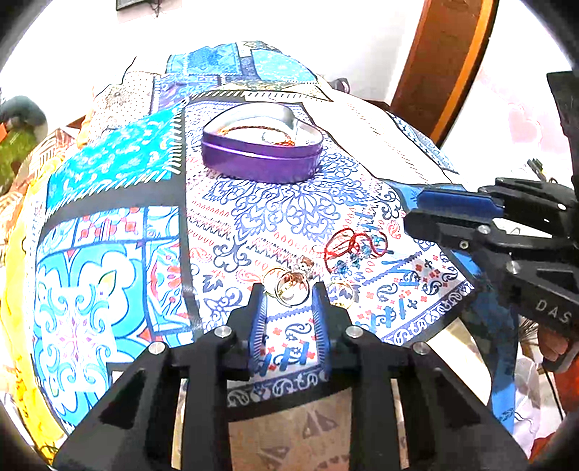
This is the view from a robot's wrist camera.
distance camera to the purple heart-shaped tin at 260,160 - 0.16 m
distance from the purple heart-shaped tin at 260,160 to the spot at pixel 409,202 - 0.13 m
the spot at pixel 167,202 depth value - 0.15 m
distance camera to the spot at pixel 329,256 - 0.14 m
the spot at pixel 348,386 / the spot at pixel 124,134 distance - 0.34 m
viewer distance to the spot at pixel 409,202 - 0.17 m
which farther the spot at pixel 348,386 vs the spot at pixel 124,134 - the spot at pixel 124,134
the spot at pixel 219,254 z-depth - 0.14 m
